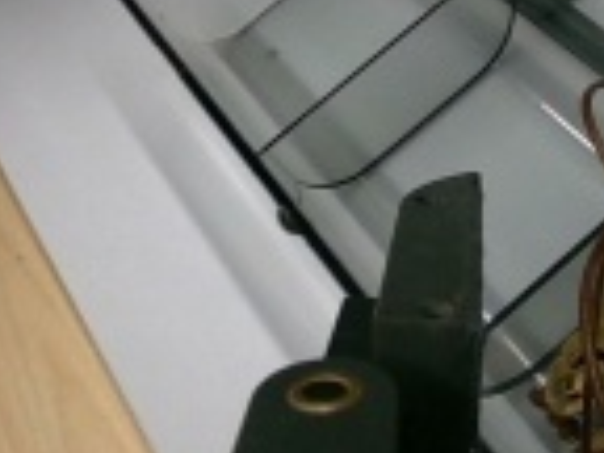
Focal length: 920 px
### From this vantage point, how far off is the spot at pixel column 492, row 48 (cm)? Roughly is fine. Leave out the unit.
19

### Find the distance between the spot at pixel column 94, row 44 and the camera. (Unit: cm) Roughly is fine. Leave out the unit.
26

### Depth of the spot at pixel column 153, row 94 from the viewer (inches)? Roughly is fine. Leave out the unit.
9

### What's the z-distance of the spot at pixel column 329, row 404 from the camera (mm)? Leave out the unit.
68

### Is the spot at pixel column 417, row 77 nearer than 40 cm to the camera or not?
Yes

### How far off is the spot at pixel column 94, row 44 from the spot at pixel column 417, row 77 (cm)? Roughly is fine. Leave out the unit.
11

